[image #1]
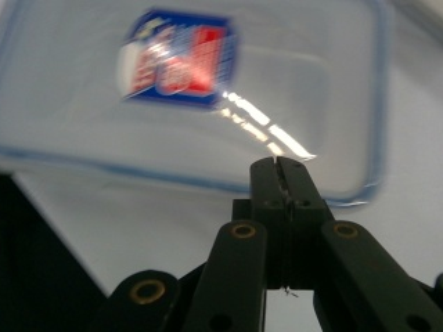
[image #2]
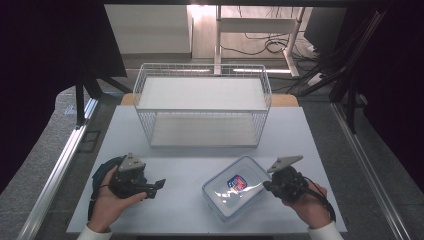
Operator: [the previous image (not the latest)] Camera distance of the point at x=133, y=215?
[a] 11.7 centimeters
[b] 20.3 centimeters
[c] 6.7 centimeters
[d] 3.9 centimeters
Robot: b
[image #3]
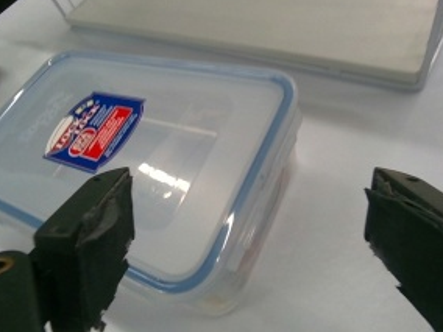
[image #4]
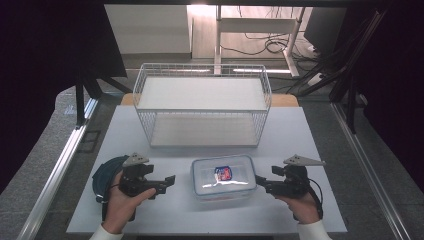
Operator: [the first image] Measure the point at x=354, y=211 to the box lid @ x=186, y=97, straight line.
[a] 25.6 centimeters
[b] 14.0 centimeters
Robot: b
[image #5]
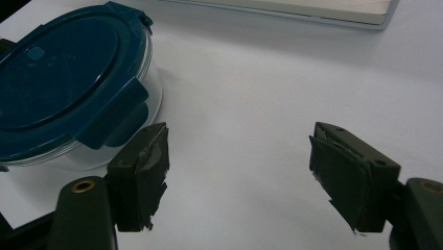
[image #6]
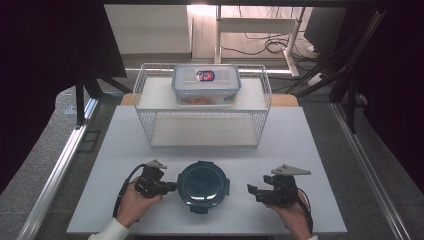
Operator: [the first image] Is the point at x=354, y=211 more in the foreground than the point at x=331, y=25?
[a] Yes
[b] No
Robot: a
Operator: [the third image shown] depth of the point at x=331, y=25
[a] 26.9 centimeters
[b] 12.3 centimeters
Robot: a
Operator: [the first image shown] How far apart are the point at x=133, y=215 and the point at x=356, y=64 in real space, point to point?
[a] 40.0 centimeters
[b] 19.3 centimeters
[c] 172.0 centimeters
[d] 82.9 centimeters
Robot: b
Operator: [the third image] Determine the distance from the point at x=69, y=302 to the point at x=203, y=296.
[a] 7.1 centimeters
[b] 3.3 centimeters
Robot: a
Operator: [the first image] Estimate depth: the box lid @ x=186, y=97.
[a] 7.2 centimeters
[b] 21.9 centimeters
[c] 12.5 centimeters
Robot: b
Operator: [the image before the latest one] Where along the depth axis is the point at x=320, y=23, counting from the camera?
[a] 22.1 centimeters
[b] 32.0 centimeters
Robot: a
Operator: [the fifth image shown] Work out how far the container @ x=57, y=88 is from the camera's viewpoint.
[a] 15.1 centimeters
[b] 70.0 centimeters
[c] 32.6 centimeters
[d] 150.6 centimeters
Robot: a
